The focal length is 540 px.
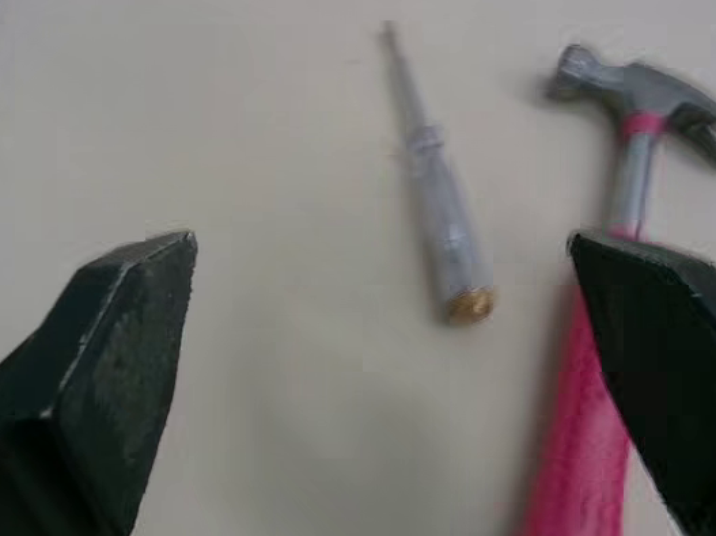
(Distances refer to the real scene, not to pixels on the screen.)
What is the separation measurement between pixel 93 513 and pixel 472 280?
117 millimetres

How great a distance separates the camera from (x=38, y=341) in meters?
0.062

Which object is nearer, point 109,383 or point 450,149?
point 109,383

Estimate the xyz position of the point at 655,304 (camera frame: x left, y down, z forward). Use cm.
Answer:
(-4.2, 0.5, 7.3)

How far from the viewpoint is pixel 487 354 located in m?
0.145

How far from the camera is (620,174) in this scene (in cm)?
17.8

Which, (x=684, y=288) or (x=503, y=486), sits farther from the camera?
(x=503, y=486)

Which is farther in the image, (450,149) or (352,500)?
(450,149)

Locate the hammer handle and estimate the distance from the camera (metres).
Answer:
[580, 453], 0.126 metres

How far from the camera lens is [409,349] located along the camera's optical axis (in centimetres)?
14.6

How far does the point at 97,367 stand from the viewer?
0.204 feet

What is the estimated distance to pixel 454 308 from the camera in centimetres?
15.2

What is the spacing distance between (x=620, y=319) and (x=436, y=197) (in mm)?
98

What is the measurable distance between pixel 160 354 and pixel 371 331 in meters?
0.076

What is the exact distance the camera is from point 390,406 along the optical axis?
0.450 ft

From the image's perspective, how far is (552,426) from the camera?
0.135m

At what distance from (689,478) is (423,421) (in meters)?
0.074

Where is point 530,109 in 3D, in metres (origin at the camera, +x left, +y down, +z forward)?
(-0.064, -0.059, 0.195)
